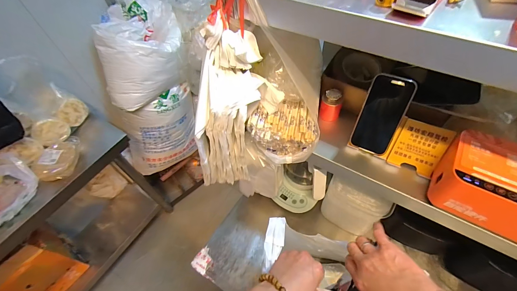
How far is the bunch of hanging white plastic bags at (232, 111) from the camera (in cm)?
47.2
